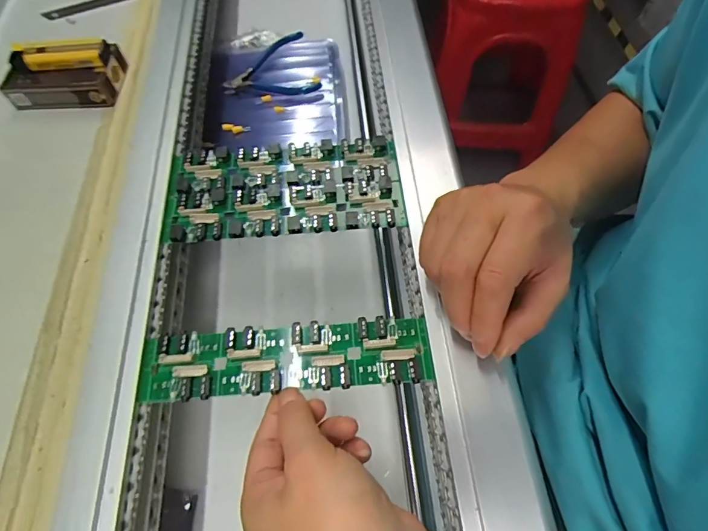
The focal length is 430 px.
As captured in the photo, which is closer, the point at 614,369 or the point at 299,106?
the point at 614,369

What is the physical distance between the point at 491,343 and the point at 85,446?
0.239 m

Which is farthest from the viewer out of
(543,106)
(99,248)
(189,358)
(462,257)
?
(543,106)

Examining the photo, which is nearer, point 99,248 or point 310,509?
point 310,509

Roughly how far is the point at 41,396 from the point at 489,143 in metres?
1.172

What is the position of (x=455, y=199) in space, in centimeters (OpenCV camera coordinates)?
(6.2, -4.0, 26.2)

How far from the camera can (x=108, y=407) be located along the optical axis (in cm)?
25.8

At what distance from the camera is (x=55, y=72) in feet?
1.181

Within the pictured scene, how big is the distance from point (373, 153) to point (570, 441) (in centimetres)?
27.8

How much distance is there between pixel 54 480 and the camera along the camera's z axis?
0.781 ft

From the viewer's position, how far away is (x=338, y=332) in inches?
11.19

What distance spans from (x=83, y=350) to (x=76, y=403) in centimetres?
3.2

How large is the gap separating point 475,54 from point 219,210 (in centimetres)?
91.0

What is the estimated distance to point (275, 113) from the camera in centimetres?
48.8

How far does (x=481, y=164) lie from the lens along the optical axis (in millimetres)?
1270

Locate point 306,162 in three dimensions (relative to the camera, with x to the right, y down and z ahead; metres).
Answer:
(-0.038, -0.084, 0.347)

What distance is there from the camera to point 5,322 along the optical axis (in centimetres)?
48.5

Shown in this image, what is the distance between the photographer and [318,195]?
0.334 metres

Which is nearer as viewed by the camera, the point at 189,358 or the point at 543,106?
the point at 189,358

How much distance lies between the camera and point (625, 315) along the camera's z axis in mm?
283

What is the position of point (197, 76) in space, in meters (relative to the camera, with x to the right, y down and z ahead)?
(-0.154, -0.187, 0.424)

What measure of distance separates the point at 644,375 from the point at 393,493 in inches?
7.72

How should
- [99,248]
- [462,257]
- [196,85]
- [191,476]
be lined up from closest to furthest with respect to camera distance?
[462,257], [99,248], [191,476], [196,85]
